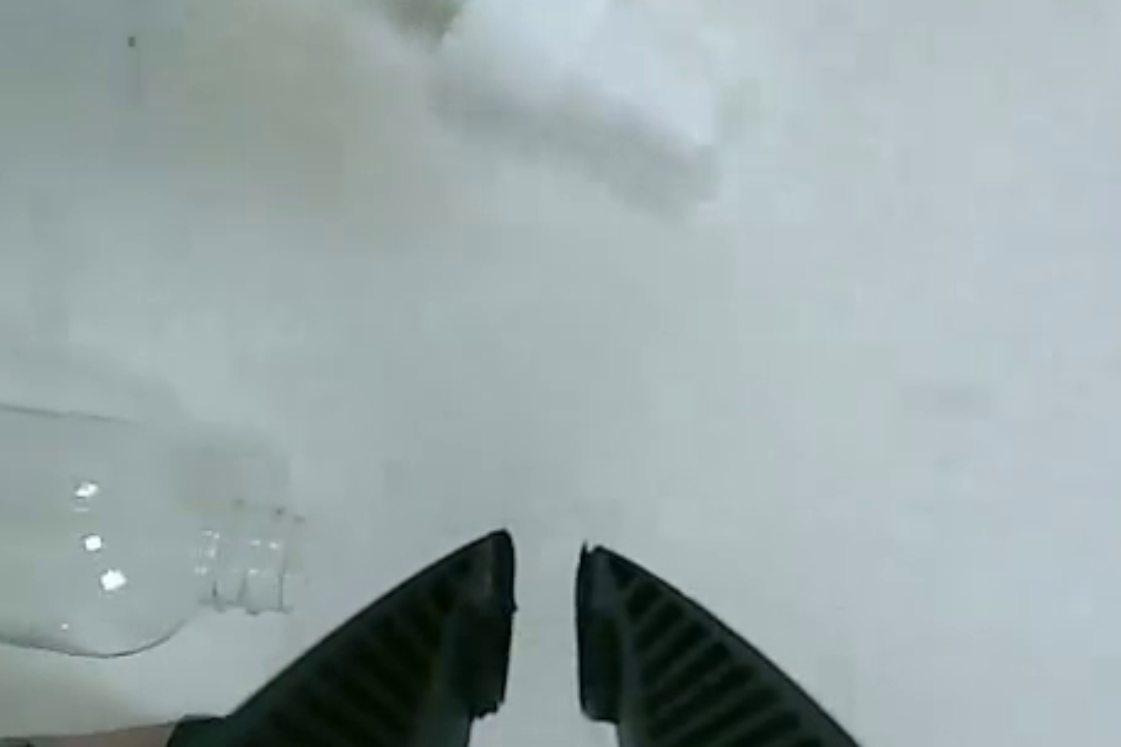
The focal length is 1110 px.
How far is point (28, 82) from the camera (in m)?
0.182
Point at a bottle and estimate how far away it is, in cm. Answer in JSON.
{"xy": [79, 534], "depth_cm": 22.5}
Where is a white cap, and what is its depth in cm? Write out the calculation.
Position in the image: (556, 52)
Edges: (468, 2), (721, 139)
Size in pixels = √((721 − 468)² + (139 − 2)²) = 288 px
Physical size ≈ 4.4 cm
Depth = focal length × physical size / size in pixels = 1110 × 4.4 / 288 = 17.0 cm
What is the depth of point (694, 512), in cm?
21.3
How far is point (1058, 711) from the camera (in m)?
0.235
